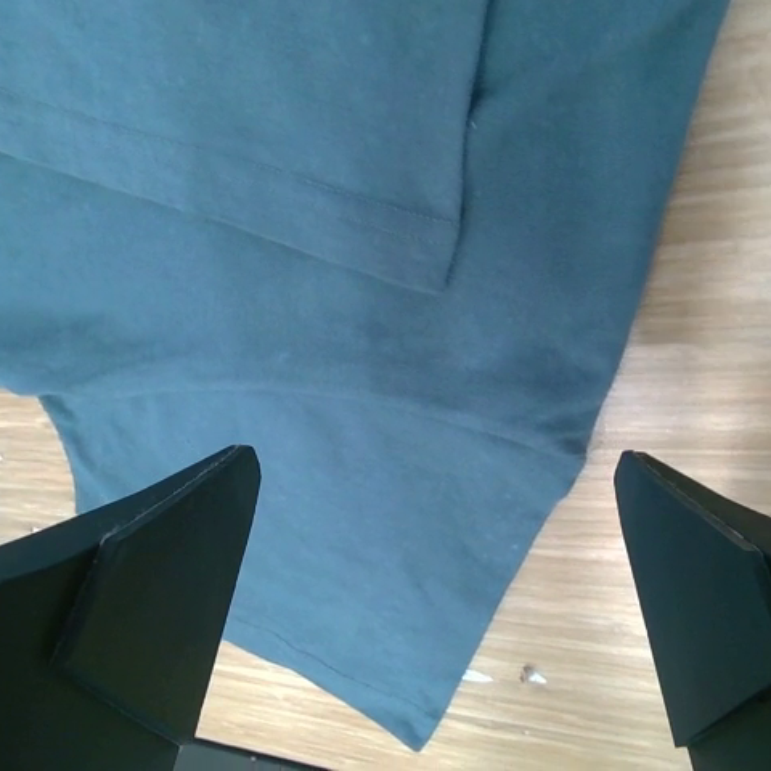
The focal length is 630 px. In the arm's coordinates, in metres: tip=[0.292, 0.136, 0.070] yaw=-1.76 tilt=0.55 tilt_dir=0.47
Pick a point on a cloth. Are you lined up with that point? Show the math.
Cloth: pixel (336, 236)
Going straight down, the gripper lands at: (499, 369)
Gap right in the picture ~ -0.054 m
Gap up in the picture ~ 0.038 m
Picture right, in the arm's axes = (cos(yaw), sin(yaw)) = (cos(-1.76), sin(-1.76)) = (-0.188, -0.982)
Picture up, in the arm's axes = (-sin(yaw), cos(yaw)) = (0.982, -0.188)
Move = gap right * picture right + gap up * picture up = -0.054 * (-0.188, -0.982) + 0.038 * (0.982, -0.188) = (0.047, 0.046) m
New position = tip + move = (0.292, 0.136) + (0.047, 0.046) = (0.339, 0.182) m
Distance to move = sqrt(0.047**2 + 0.046**2) = 0.066 m
Lined up (within 0.02 m)? 0.066 >= 0.02, so no
